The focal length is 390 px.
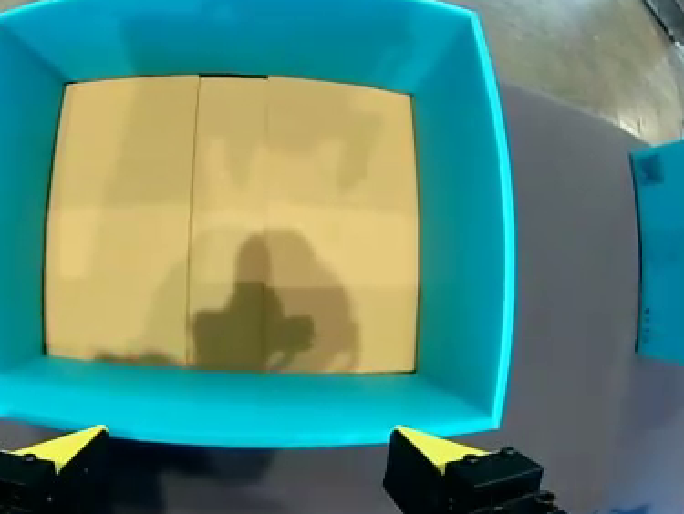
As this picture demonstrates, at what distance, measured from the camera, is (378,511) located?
0.350 m

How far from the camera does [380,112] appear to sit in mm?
366

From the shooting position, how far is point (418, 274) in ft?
1.198

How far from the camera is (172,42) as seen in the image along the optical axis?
0.884 feet

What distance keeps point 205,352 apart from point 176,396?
0.078 meters

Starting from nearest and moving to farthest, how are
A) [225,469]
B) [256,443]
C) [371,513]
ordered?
[256,443] < [225,469] < [371,513]

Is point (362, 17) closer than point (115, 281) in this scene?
Yes

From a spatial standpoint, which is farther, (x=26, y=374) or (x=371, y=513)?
(x=371, y=513)

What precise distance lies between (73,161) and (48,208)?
0.172 ft

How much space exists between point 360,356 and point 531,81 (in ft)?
4.798

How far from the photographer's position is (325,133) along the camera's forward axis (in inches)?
13.82

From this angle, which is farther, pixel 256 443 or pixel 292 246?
pixel 292 246

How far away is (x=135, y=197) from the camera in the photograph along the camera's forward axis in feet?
1.005

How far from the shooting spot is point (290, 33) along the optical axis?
0.906 ft

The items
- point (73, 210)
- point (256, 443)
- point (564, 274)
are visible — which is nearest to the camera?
point (256, 443)

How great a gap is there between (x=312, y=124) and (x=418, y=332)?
8.60 inches

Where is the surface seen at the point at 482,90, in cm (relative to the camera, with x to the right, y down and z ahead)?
(10.5, -11.8, 24.6)

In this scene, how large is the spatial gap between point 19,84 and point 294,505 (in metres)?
0.473

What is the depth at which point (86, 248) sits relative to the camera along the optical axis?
0.293 metres

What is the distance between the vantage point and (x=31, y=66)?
0.225 meters

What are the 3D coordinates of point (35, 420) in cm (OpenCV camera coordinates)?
(-17.8, 9.7, 16.0)

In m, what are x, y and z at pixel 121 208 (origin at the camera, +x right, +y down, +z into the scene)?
(-0.194, -0.047, 0.302)

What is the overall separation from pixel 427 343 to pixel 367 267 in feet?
0.292
